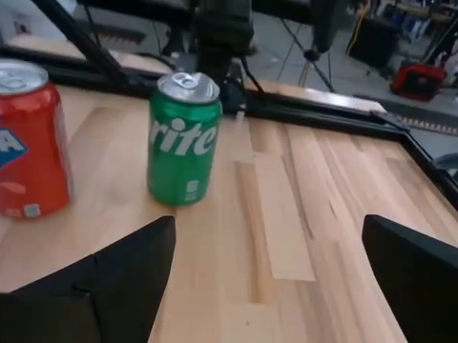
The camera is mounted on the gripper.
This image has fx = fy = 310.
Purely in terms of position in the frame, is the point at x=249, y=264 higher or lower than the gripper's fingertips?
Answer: Lower.
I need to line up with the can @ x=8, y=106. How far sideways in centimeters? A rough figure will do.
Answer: 17 cm to the left.
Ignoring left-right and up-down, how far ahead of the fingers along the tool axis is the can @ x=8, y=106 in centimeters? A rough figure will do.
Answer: Approx. 11 cm.
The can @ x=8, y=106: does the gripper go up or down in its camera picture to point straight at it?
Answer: Up.
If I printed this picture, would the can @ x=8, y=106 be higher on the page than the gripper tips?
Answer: Yes.
